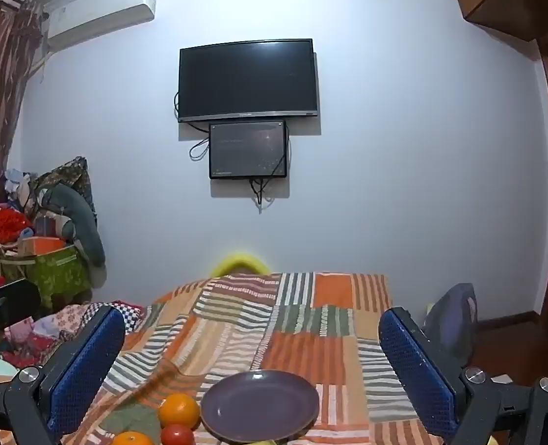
How much further away from here is the spot at pixel (64, 65) than the spot at pixel (306, 290)?
A) 11.6 ft B) 6.7 ft C) 3.8 ft D) 2.2 ft
D
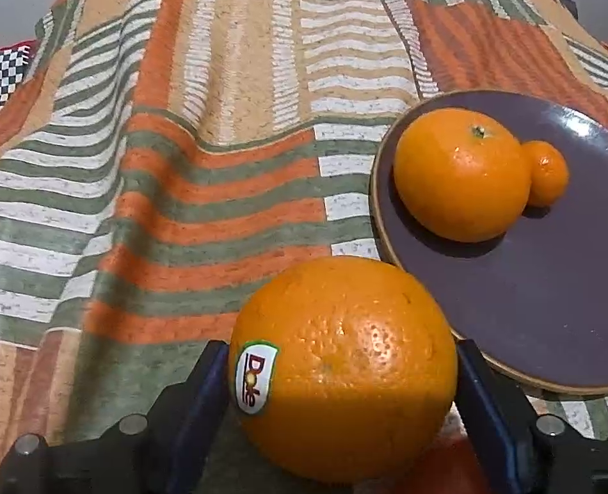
How much further away from here is the spot at pixel (168, 244) than the spot at pixel (468, 486)?
A) 0.2 ft B) 0.3 ft C) 0.7 ft D) 0.4 ft
B
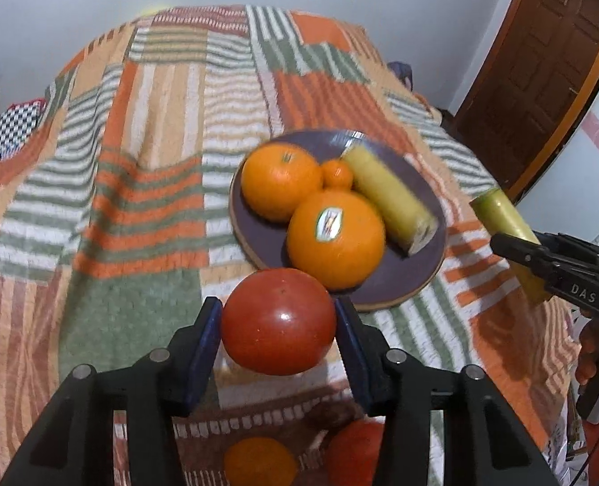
How much further away from here is the spot at pixel (492, 119) than the spot at pixel (196, 369)?
A) 1.1 ft B) 0.6 ft C) 2.3 ft D) 4.7 ft
D
